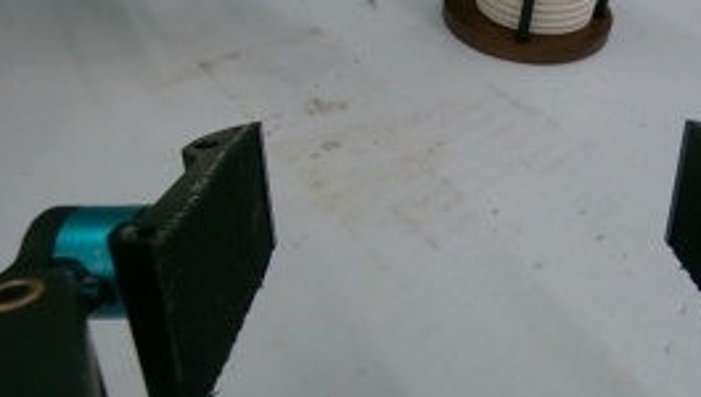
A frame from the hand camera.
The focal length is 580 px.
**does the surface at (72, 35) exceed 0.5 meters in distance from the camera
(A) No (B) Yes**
A

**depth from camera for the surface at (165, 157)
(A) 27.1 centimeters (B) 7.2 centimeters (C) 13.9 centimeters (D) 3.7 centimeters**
A

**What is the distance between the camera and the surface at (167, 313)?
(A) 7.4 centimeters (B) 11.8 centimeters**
A

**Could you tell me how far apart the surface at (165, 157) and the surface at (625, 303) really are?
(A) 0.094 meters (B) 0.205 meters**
B

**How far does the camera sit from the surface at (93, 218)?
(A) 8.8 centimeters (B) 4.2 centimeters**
A

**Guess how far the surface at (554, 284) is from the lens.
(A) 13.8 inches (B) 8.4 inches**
B

